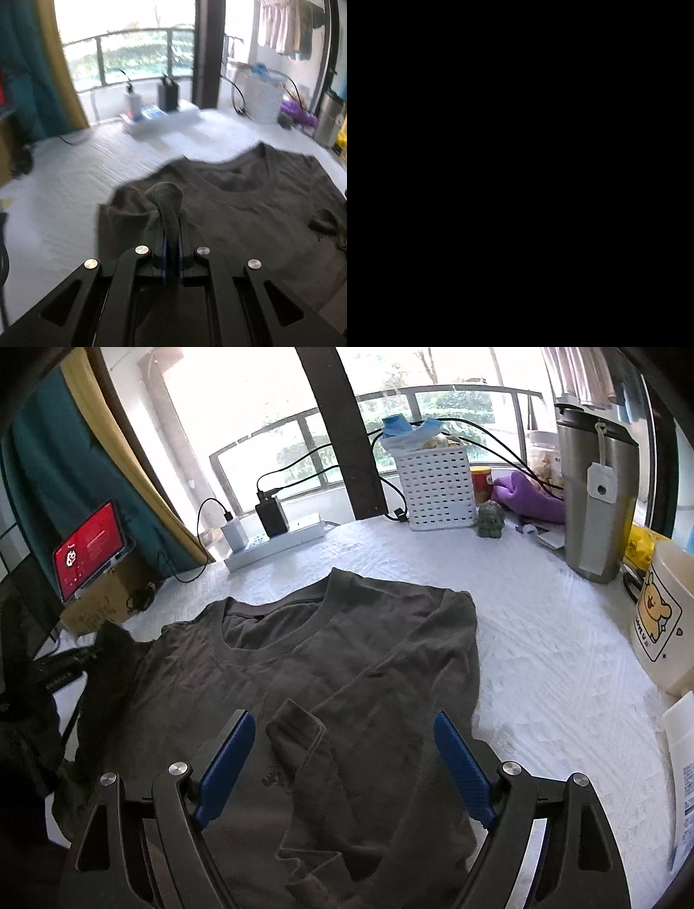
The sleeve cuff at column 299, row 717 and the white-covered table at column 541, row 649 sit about 18.2 centimetres from each other.
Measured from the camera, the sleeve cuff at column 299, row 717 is 17.3 centimetres away.
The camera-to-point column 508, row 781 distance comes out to 6.2 centimetres.
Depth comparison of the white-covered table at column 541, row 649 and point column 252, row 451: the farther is point column 252, row 451.
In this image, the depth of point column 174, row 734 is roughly 20.9 centimetres.
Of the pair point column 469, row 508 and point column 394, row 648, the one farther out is point column 469, row 508.
